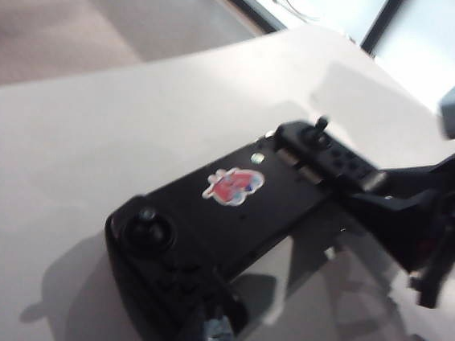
Input: from the fingertips, is the red cartoon sticker under 0.3 meters away
Output: Yes.
